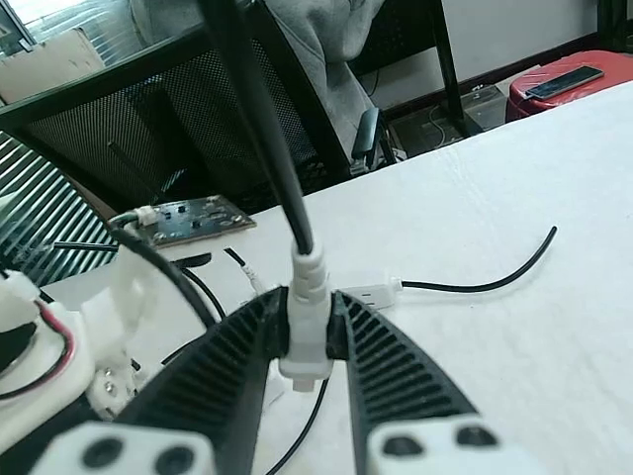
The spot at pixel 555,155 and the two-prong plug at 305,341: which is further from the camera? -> spot at pixel 555,155
